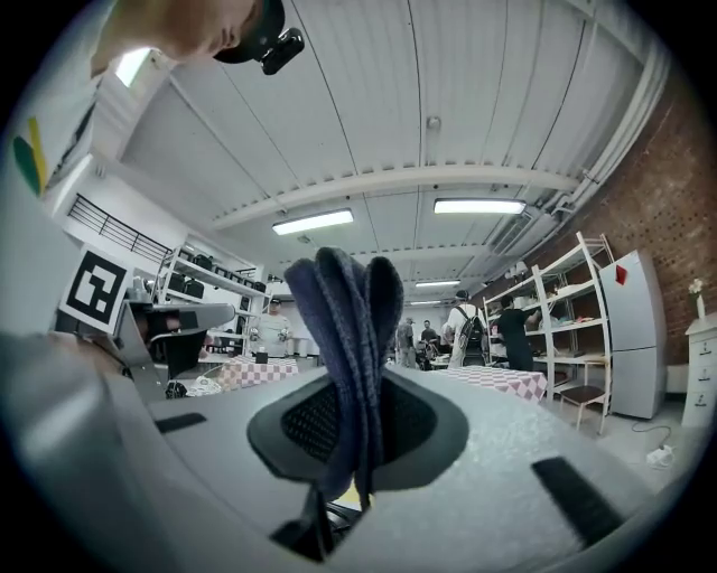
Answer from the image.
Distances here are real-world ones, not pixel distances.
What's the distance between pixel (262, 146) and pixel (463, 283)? about 211.0 in
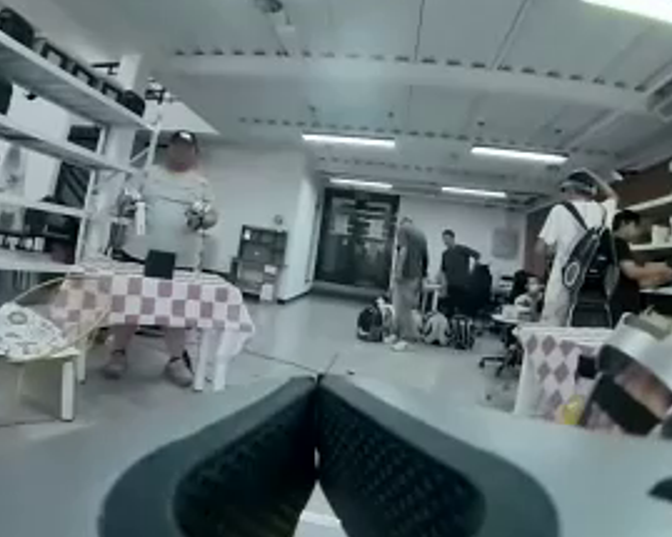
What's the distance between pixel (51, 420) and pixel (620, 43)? about 177.4 in
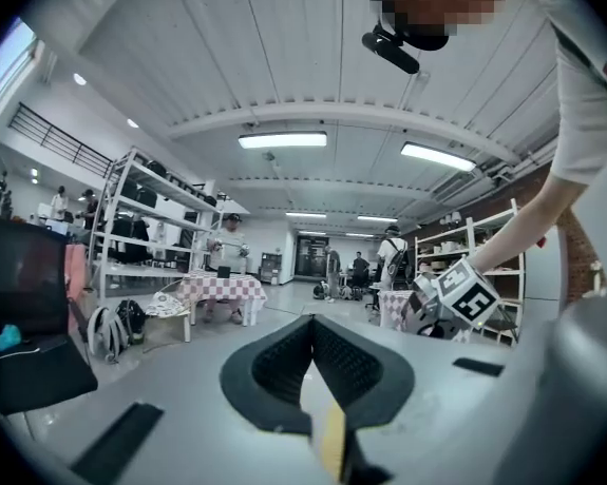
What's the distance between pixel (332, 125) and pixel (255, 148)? about 53.6 in
